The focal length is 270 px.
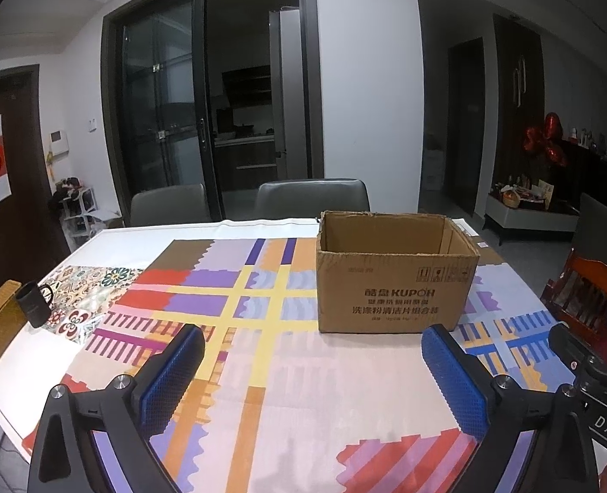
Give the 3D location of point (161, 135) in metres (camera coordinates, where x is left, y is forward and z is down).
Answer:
(0.994, 1.549, -0.773)

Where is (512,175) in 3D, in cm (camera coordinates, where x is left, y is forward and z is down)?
(-209.7, 200.2, -72.9)

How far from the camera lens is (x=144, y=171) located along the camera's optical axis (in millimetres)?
1708

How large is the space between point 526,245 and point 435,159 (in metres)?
1.76

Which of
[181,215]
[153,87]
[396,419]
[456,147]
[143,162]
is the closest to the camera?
[396,419]

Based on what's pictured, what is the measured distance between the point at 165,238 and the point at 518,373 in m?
0.97

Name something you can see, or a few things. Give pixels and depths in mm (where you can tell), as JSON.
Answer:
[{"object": "patterned tablecloth", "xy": [247, 372], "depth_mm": 351}, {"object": "black mug", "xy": [36, 309]}, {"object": "open brown cardboard box", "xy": [396, 279], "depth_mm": 342}]

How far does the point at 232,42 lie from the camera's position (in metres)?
2.73

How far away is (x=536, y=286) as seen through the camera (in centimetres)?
144.0

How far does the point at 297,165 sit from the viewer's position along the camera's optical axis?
1.66m

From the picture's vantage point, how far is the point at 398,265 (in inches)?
13.01

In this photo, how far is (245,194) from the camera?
342.7 centimetres

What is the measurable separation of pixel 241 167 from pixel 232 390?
3507mm

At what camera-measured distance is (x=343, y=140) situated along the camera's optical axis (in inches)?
55.78

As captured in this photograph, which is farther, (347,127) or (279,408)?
(347,127)

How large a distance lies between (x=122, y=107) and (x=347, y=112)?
1.63m

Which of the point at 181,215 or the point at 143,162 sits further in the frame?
the point at 143,162

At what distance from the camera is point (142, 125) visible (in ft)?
5.01
